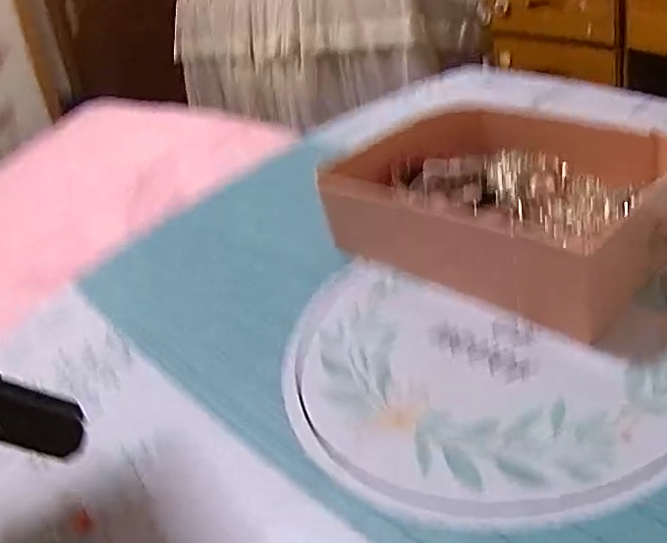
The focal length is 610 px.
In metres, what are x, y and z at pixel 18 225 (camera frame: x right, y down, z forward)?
(-0.652, -0.130, 1.115)

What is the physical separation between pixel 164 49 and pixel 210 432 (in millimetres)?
3461

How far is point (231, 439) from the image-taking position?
0.25m

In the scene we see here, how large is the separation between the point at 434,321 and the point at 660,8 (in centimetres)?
95.8

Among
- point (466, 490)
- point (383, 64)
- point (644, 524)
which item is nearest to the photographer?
point (644, 524)

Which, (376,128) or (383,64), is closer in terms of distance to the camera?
(376,128)

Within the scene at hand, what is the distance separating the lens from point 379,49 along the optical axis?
4.716 feet

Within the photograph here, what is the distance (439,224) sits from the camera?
265 millimetres

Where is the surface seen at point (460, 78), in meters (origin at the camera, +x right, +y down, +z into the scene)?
(0.119, -0.205, 0.599)

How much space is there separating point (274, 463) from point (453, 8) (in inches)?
52.00

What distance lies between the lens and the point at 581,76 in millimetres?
1123

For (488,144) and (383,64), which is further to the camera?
(383,64)

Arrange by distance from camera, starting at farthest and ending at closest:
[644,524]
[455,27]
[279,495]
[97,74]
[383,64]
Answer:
[97,74] → [383,64] → [455,27] → [279,495] → [644,524]

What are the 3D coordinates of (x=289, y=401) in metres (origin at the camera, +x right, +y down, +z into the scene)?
(-0.020, 0.055, 0.255)

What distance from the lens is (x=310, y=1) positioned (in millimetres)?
1569

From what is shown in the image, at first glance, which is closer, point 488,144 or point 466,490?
point 466,490

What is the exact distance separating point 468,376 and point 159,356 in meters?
0.17

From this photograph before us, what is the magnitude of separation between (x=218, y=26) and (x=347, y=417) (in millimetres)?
2117

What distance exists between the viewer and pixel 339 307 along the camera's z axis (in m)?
0.30

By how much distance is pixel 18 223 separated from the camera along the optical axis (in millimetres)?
1135

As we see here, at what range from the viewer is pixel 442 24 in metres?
1.32

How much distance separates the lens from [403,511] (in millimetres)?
191

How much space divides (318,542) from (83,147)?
1.47 meters
